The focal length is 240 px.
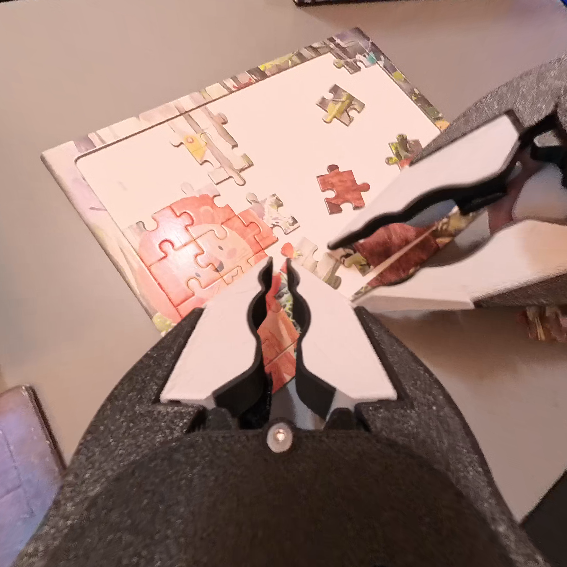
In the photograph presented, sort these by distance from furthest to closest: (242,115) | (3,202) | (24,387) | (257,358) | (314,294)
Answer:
(242,115)
(3,202)
(24,387)
(314,294)
(257,358)

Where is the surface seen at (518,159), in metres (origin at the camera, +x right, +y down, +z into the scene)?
(0.114, -0.060, 0.115)

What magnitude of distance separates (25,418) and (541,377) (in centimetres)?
32.6

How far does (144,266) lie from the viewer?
0.152 metres

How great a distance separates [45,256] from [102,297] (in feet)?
0.143

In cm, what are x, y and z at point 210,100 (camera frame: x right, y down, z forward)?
(-5.8, -14.7, 19.0)

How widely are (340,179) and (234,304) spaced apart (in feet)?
0.480

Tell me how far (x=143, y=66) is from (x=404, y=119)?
0.735 feet

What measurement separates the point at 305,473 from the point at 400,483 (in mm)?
18

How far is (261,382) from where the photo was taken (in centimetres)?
7.8

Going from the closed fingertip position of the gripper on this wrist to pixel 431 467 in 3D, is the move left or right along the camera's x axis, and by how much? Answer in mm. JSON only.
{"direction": "right", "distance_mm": 29}

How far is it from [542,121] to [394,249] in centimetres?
9.6

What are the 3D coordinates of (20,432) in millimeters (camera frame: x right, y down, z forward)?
(-133, 75, 120)

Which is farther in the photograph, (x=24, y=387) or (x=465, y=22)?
(x=465, y=22)

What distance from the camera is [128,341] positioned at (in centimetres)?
14.1

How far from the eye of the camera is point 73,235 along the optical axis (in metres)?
0.150

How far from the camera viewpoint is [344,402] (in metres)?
0.064

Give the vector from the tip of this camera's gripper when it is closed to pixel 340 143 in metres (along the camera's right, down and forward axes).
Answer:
(0.048, -0.103, 0.047)

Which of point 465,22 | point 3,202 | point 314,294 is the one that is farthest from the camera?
point 465,22

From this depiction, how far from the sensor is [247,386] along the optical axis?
0.225ft

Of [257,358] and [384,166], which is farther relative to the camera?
[384,166]

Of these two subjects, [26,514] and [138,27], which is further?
[138,27]

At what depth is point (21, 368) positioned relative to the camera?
13.0 centimetres

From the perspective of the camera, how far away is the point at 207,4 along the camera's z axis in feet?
0.704

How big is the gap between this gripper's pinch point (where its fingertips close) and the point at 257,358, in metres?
0.087

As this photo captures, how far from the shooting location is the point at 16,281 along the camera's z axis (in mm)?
139

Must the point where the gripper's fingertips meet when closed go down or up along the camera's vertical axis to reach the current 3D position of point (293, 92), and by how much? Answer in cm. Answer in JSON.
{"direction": "up", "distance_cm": 15.0}
